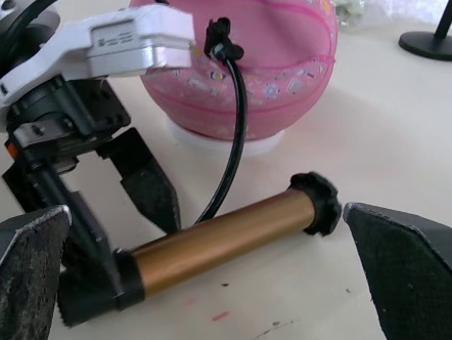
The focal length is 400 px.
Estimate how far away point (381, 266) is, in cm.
8.5
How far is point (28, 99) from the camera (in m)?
0.193
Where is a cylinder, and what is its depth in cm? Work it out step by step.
Pixel: (171, 260)
Opposite edges: (217, 217), (233, 258)
Apparent span = √((233 - 217)² + (258 - 217)²) = 44 px
Real span ≈ 2.7 cm
Depth = focal length × real span / apparent span = 400 × 2.7 / 44 = 24.5 cm
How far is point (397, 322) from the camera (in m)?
0.080
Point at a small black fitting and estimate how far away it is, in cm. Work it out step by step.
Pixel: (323, 194)
Opposite edges: (308, 173), (328, 234)
Apparent span = √((328 - 308)² + (234 - 173)²) = 64 px
Real span ≈ 4.4 cm
Depth = focal length × real span / apparent span = 400 × 4.4 / 64 = 27.5 cm
